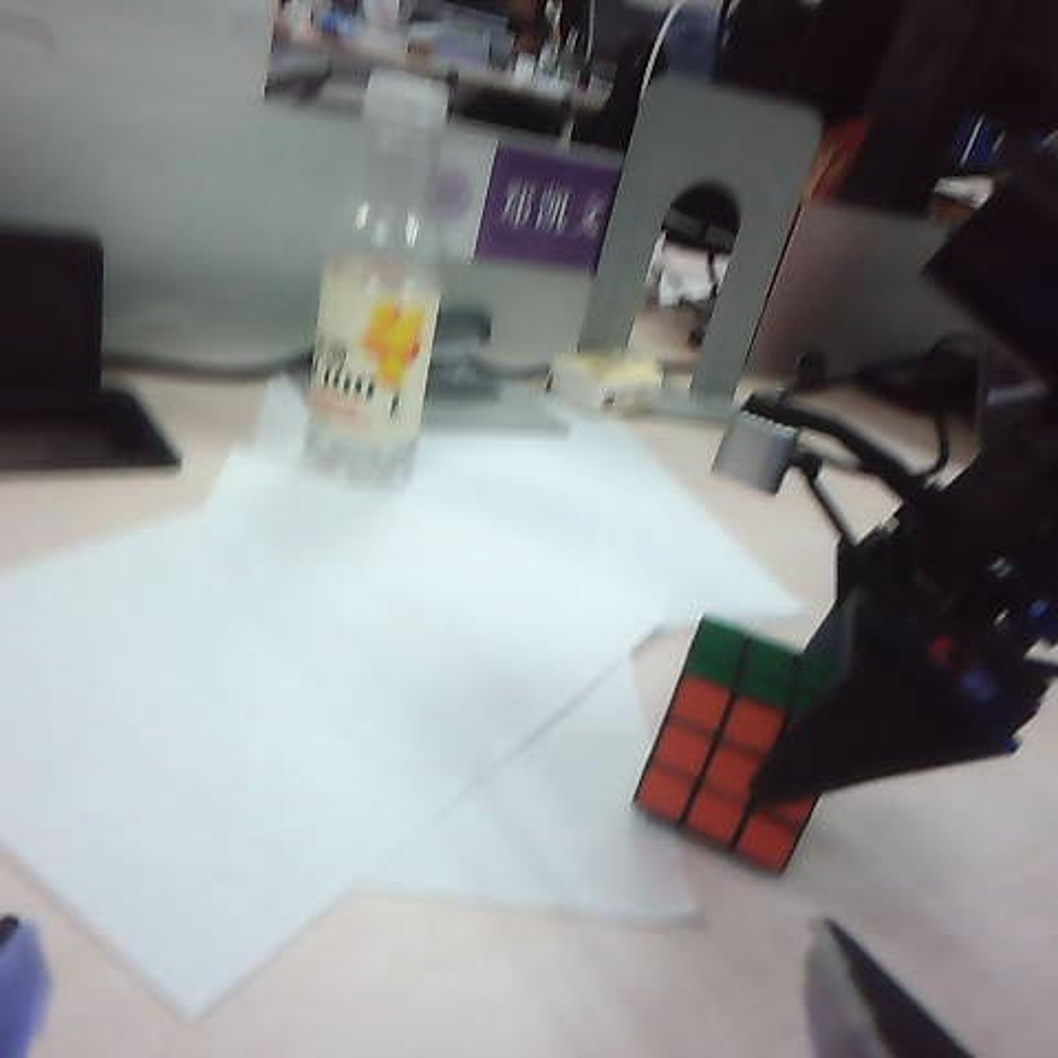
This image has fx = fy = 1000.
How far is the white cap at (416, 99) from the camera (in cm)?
48.8
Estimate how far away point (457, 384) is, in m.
0.74
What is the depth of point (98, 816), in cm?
32.1
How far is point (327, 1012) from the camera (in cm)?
27.8
